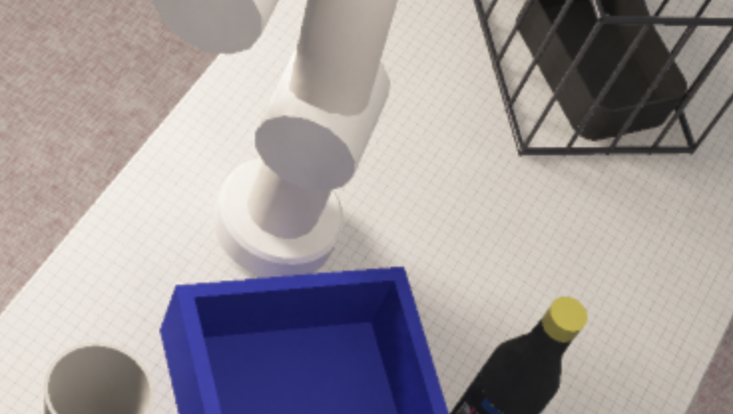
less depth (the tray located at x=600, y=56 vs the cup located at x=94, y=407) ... the cup
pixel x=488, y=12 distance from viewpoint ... 1.71 metres
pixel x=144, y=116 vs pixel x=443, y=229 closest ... pixel x=443, y=229
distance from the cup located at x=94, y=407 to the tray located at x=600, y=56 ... 0.68 metres
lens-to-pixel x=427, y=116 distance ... 1.64 metres
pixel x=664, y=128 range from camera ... 1.66 metres
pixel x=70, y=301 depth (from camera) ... 1.42 metres
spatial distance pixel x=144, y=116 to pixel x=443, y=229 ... 1.07 metres
